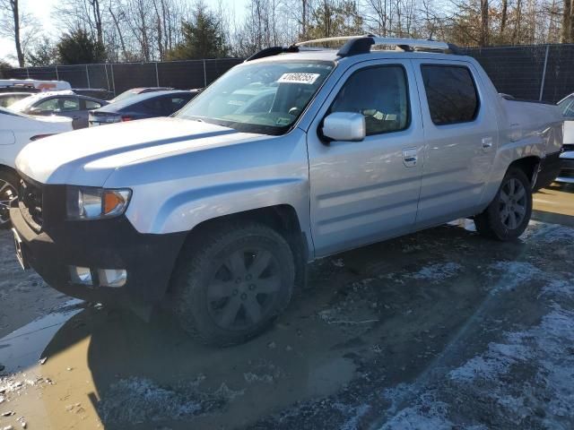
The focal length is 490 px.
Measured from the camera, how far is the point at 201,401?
2.78m

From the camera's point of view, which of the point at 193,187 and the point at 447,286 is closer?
the point at 193,187

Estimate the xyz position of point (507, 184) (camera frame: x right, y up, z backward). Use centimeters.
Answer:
(235, 33, -527)

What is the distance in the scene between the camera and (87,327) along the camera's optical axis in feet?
11.9

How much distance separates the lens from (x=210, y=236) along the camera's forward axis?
3027 mm

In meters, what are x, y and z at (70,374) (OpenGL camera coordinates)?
(-1.34, -0.99, -3.05)

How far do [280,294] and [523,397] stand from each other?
5.19 feet

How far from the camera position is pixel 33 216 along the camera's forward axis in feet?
10.4

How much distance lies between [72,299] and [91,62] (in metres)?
32.4

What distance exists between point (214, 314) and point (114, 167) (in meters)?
1.10

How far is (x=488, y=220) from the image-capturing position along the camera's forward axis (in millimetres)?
5258

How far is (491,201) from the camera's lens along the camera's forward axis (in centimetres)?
506

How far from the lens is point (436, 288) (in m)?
4.27

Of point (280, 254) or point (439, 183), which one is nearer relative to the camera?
point (280, 254)

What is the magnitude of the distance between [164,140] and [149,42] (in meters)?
40.2

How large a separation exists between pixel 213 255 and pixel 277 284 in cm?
57

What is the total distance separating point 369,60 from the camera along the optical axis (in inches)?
150

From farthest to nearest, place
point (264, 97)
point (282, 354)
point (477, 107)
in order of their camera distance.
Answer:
1. point (477, 107)
2. point (264, 97)
3. point (282, 354)

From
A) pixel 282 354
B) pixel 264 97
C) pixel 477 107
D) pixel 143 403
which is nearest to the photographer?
pixel 143 403

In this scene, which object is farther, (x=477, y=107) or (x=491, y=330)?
(x=477, y=107)

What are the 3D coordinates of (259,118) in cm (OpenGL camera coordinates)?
(-20, 70, -360)

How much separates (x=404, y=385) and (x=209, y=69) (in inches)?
826

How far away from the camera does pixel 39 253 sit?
2865 mm
